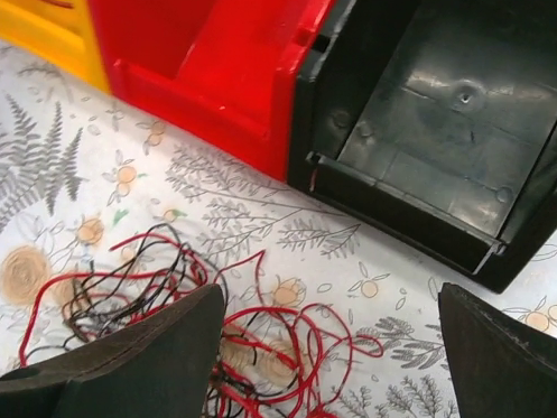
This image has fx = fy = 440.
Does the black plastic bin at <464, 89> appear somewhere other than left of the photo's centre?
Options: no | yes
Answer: yes
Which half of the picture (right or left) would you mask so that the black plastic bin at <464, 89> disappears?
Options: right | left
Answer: right
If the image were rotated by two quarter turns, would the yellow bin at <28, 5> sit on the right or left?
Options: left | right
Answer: right
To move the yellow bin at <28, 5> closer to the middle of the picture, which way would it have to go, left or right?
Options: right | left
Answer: right
